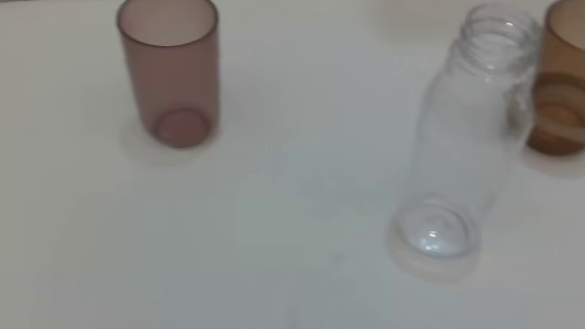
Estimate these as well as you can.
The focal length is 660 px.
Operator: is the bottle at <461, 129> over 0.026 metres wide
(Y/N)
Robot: Y
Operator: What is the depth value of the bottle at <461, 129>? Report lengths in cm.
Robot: 38.6 centimetres
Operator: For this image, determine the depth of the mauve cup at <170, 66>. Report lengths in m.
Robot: 0.456 metres
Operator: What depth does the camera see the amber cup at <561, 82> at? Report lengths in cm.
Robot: 47.3 centimetres
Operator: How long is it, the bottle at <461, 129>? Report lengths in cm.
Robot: 17.0 centimetres
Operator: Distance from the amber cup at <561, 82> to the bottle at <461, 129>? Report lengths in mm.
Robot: 141 millimetres
